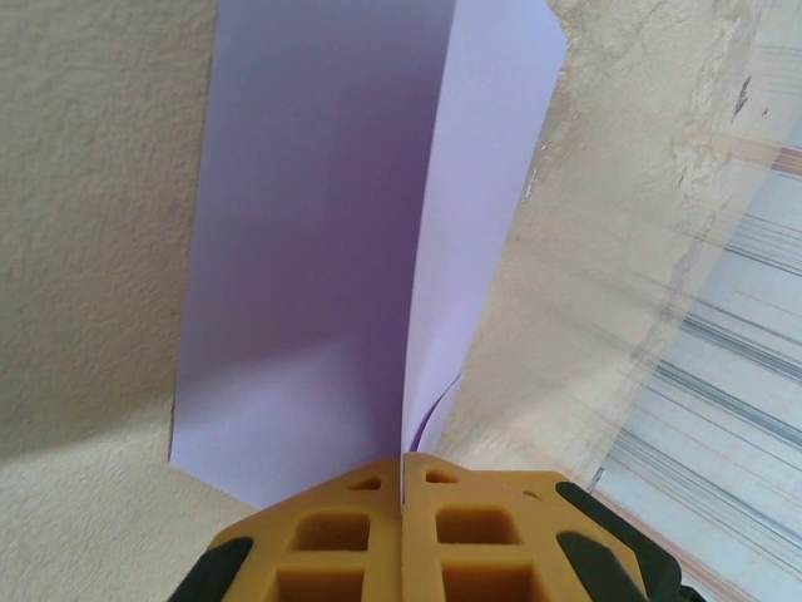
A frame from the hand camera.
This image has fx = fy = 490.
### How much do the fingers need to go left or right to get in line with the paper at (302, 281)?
1.7 cm to the left.

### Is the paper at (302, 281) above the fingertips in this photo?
Yes.

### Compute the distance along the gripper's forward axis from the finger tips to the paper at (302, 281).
Roughly 0.8 cm.

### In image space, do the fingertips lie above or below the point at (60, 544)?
Above.

